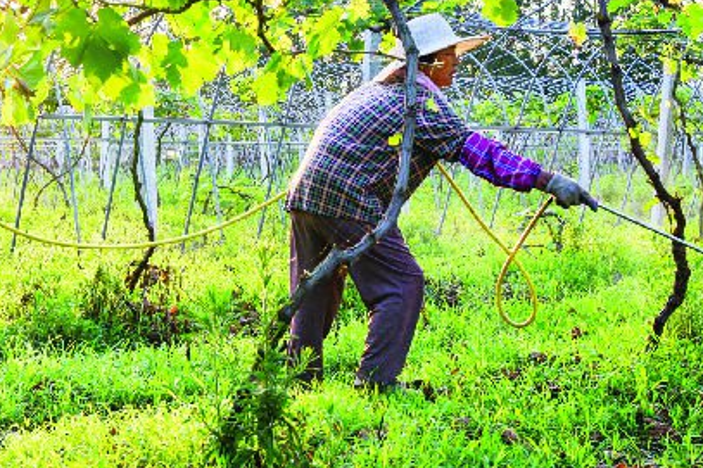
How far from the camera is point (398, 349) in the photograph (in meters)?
4.04

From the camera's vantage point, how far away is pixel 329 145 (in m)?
4.02

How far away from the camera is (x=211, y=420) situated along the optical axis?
10.4 feet

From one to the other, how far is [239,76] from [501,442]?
6.82 meters

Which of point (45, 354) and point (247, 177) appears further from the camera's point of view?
point (247, 177)

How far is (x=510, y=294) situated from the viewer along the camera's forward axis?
651 centimetres

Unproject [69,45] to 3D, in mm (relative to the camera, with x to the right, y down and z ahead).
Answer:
(-650, -436, 2003)

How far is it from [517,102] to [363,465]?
56.6ft

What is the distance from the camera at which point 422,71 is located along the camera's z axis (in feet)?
13.7

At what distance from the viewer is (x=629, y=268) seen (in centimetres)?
776

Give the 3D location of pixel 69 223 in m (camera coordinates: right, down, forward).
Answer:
(-3.25, -0.12, 9.97)

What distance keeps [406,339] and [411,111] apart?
5.42 ft

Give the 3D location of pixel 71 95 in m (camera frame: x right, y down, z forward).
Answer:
(-0.99, -0.49, 3.07)

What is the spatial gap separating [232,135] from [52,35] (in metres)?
14.0

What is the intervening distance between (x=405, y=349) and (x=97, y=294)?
84.9 inches

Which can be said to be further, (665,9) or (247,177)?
(247,177)

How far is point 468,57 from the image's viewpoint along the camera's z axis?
16852mm

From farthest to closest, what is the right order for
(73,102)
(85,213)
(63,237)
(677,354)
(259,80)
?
(85,213)
(63,237)
(677,354)
(259,80)
(73,102)

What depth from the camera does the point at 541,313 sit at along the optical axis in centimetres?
576

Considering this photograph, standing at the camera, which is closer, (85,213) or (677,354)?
(677,354)

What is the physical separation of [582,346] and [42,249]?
16.0ft

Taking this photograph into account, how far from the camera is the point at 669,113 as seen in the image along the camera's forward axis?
7.37 m

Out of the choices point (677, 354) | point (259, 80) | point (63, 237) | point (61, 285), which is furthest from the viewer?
point (63, 237)
